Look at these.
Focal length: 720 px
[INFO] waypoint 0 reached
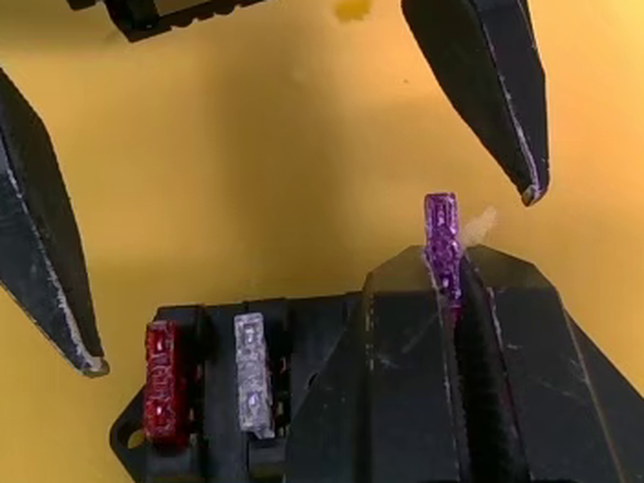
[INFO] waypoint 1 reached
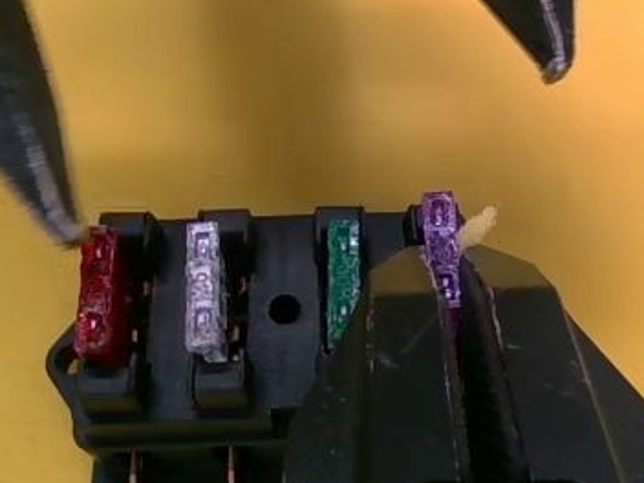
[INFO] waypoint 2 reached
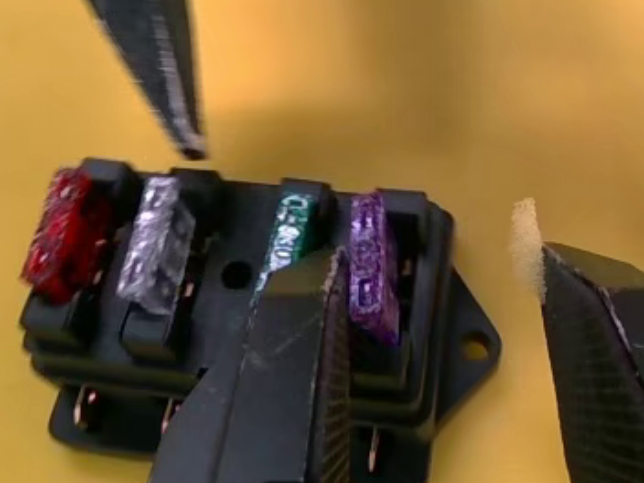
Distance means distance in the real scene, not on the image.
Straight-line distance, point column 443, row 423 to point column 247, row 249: 4.5 cm.
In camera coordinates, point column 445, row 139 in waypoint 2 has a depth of 14.3 cm.
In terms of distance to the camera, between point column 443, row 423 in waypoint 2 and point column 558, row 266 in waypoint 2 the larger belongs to point column 443, row 423 in waypoint 2.
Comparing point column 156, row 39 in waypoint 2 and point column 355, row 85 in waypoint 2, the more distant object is point column 355, row 85 in waypoint 2.
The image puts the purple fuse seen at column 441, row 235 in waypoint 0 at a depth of 9.7 cm.
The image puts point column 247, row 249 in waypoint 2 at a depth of 12.6 cm.
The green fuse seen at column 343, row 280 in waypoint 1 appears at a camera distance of 11.6 cm.
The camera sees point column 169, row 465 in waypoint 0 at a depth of 12.8 cm.
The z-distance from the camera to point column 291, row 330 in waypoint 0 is 14.3 cm.
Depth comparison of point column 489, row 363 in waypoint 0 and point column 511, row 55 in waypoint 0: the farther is point column 511, row 55 in waypoint 0.
